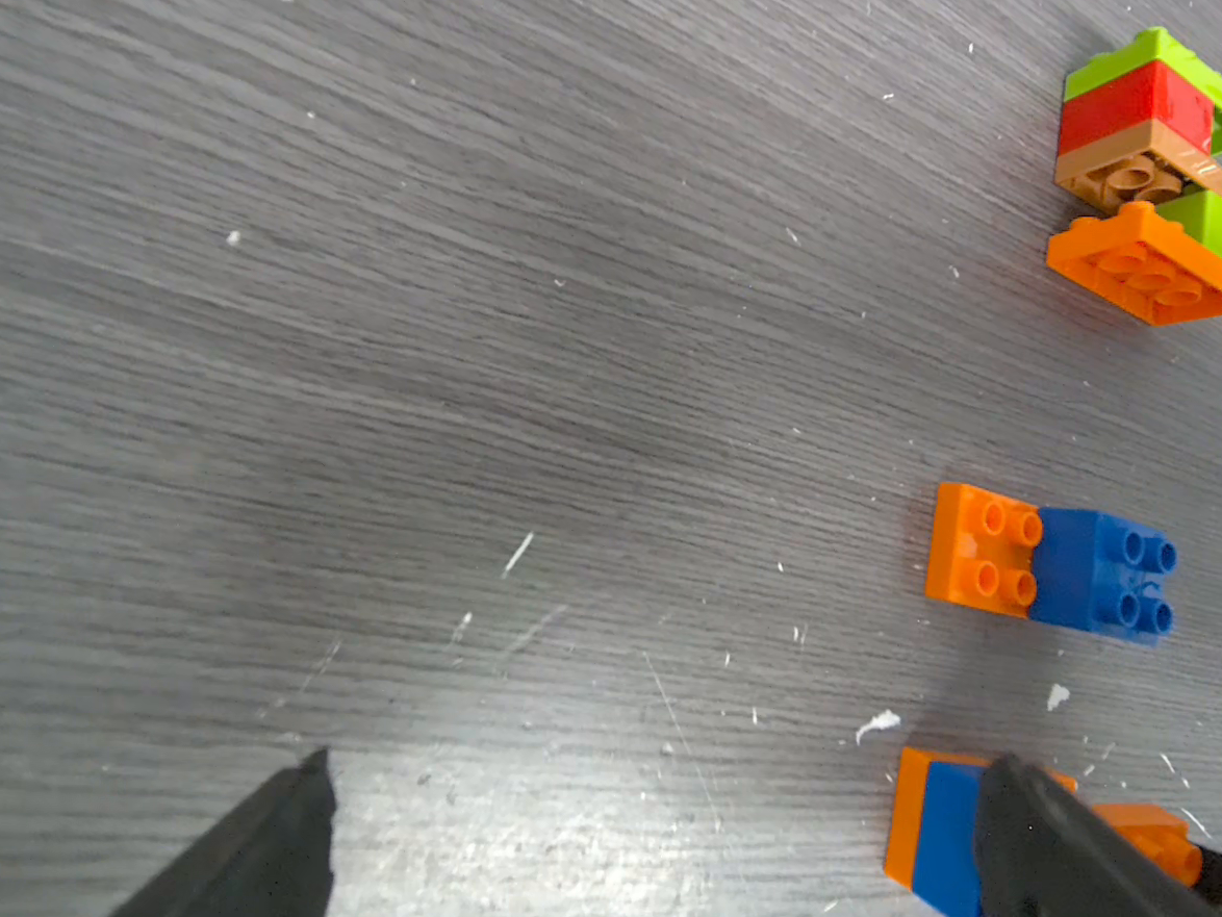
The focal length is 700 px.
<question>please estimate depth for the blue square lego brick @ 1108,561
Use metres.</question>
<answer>0.195 metres</answer>
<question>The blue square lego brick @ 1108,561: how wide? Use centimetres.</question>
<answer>3.6 centimetres</answer>
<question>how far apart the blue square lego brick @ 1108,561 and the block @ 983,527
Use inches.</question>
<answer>1.4 inches</answer>
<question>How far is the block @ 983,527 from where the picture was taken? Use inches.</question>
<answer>7.7 inches</answer>
